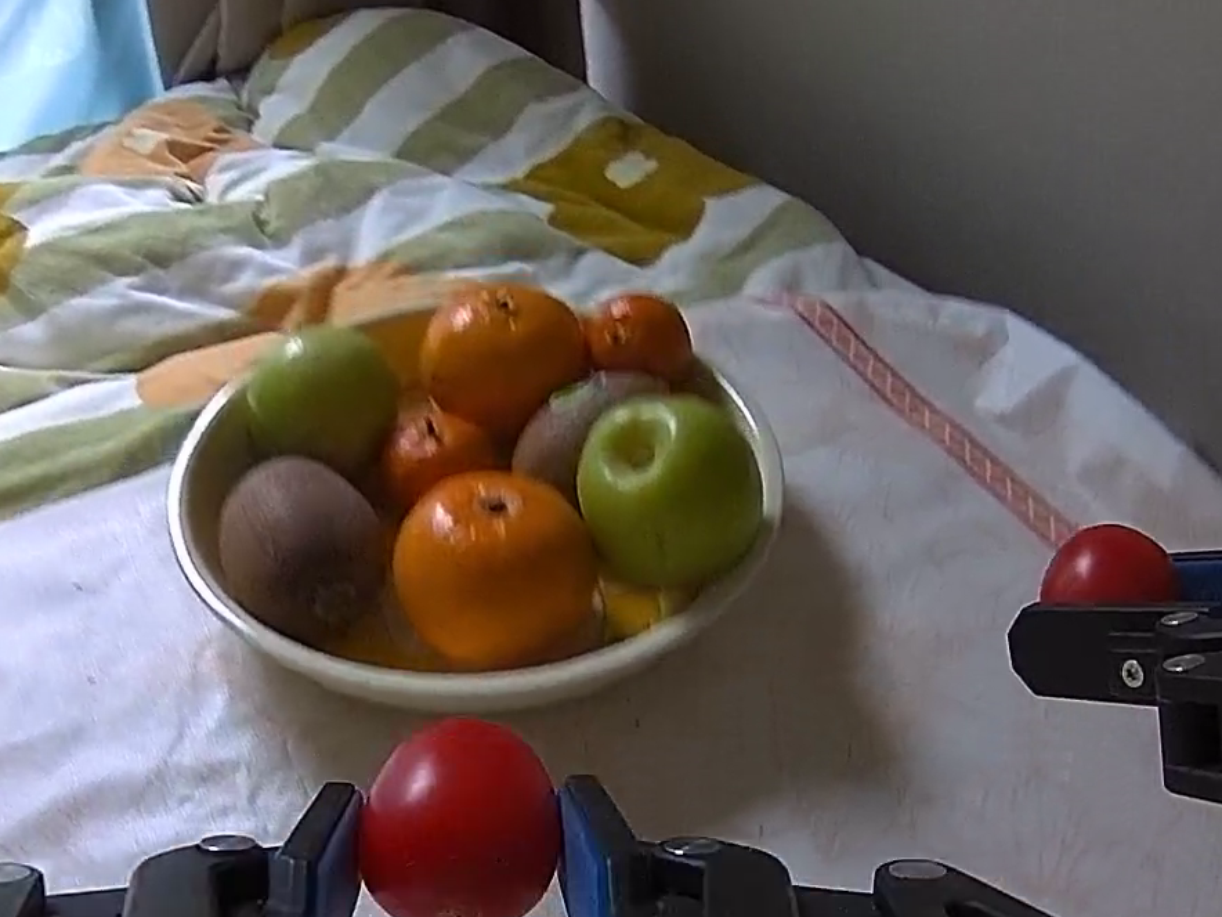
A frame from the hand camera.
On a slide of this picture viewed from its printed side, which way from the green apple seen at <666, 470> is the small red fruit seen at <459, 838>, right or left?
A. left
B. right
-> A
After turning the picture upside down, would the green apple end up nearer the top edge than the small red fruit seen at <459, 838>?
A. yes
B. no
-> B
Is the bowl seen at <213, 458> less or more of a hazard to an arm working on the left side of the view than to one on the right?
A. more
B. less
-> A
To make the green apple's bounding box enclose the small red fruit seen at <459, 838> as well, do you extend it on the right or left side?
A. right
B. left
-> B
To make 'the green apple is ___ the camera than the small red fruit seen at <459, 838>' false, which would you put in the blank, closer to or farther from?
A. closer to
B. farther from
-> A
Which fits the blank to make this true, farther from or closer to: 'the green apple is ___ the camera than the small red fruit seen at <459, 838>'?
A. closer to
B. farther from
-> B
